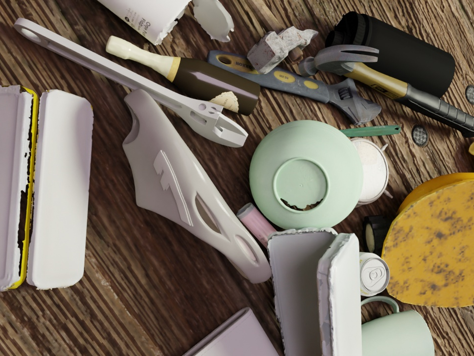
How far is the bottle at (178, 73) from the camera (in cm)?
55.7
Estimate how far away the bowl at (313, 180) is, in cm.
56.3
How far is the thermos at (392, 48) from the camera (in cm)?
67.9
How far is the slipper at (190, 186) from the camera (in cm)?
51.9
